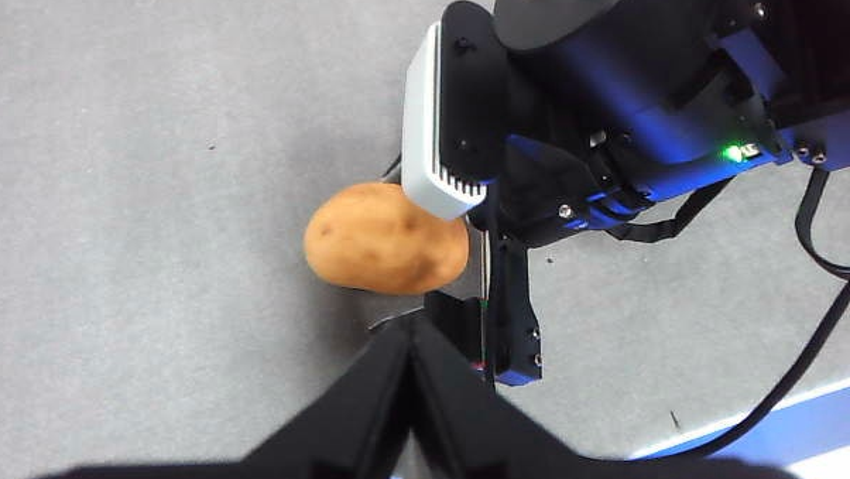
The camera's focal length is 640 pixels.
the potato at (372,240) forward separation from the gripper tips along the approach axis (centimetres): 17.0
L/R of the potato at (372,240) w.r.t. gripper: left
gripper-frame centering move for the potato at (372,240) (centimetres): left: 1.8, down: 4.9
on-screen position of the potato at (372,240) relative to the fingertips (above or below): above
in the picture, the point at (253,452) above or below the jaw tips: below
